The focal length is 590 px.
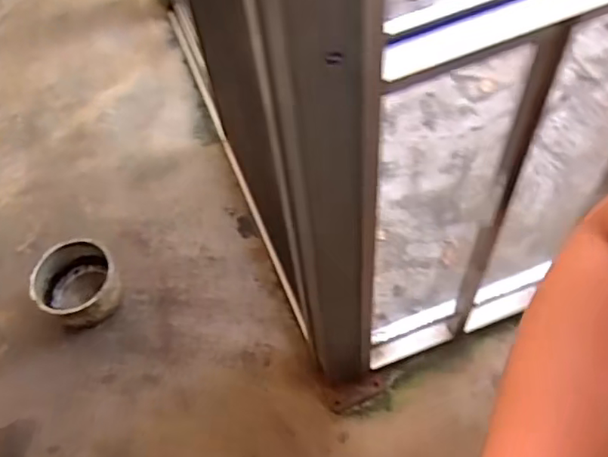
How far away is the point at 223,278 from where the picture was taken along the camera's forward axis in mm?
1552

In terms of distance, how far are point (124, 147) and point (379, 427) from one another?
1130 mm

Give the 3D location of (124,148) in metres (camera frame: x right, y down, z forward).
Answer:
(-0.564, -0.251, 1.829)

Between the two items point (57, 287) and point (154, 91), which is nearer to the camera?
point (57, 287)

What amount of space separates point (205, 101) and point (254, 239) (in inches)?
23.52

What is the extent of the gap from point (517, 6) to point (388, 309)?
1.03 meters

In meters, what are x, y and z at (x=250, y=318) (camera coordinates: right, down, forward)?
(-0.138, 0.230, 1.510)

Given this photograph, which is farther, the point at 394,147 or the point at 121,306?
the point at 394,147

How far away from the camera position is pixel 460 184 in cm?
180.1

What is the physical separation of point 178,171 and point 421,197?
2.439 ft

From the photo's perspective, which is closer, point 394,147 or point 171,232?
point 171,232

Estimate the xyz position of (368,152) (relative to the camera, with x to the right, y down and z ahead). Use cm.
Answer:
(9.4, -11.1, 86.6)

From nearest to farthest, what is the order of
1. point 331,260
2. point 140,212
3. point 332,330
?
point 331,260 < point 332,330 < point 140,212

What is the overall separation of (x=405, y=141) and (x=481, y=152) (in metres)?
0.23

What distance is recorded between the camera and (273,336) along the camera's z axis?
1508 mm

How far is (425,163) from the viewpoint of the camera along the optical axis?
6.055 ft

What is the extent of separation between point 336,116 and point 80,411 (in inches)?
41.14

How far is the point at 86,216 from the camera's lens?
166.5 cm

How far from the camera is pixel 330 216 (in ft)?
3.05

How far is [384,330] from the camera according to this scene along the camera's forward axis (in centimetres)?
146.9

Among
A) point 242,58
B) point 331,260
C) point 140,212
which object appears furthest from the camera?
point 140,212

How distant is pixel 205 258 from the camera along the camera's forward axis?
162.1 centimetres

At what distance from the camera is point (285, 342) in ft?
4.95
